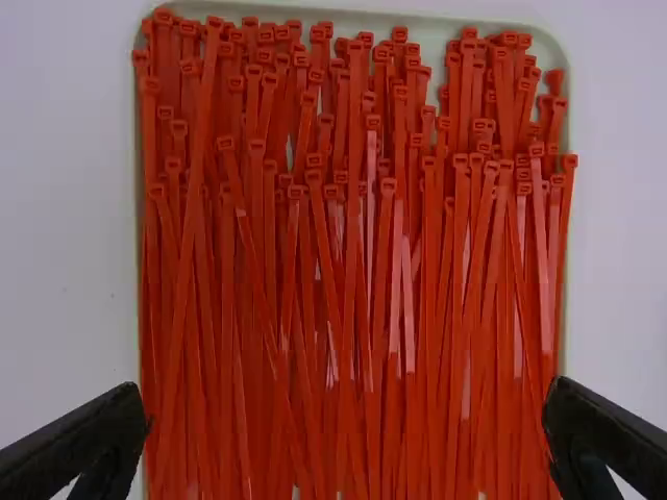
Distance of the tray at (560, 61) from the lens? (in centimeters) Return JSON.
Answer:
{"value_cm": 26}
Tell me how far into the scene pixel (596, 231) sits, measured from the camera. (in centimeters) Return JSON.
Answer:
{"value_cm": 28}
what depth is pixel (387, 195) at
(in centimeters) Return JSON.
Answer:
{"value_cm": 23}
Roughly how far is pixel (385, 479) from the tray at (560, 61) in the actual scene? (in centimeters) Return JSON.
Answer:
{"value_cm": 29}
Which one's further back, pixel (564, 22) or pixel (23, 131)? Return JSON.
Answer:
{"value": "pixel (564, 22)"}
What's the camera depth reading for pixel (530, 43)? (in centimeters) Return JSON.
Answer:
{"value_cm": 25}
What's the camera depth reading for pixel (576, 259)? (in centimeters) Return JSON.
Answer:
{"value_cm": 27}
